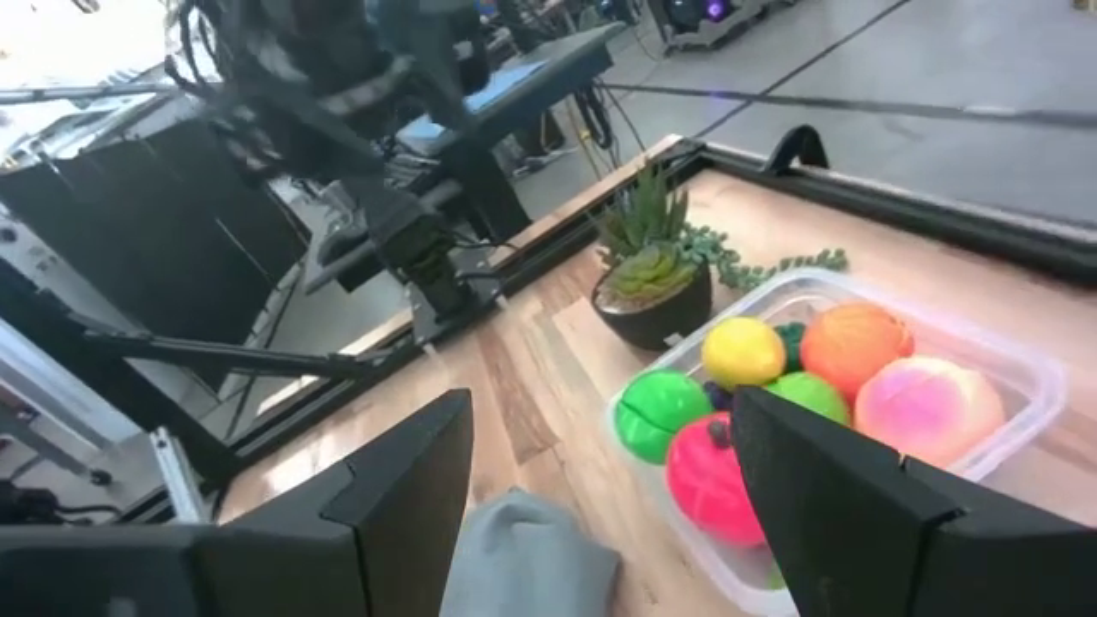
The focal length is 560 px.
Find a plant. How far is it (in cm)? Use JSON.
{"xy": [648, 276], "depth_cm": 42.9}
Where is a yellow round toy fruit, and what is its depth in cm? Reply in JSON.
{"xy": [744, 348], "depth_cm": 30.2}
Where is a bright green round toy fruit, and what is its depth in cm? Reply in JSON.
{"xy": [664, 401], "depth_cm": 28.0}
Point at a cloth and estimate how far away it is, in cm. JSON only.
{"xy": [532, 571], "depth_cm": 30.7}
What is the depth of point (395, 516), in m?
0.068
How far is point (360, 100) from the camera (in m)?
0.345
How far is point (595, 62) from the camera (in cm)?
108.0
